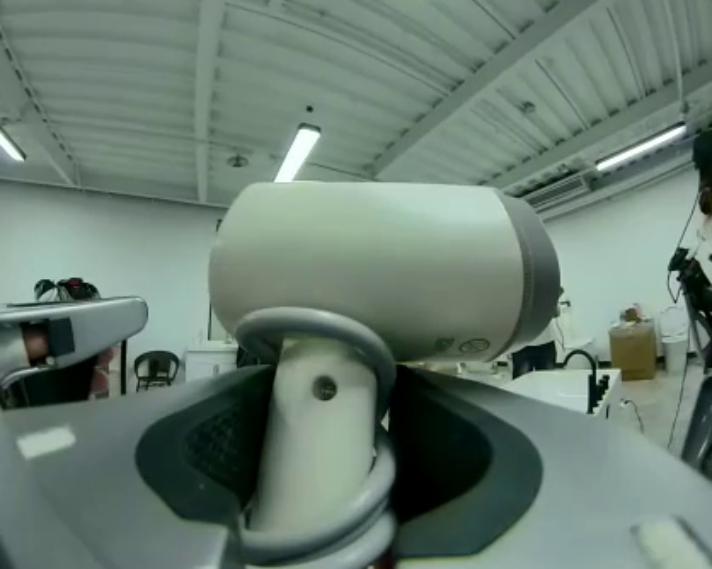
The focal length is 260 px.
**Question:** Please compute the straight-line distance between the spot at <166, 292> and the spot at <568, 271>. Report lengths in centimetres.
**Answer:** 598.6 cm.

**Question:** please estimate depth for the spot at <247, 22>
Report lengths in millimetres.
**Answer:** 1050 mm.

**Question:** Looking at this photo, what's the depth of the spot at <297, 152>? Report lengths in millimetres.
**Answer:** 2077 mm.

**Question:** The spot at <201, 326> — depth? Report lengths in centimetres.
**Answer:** 324.6 cm.

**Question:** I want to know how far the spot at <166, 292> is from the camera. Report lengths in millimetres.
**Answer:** 3045 mm.

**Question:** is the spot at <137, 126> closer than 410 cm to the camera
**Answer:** Yes.

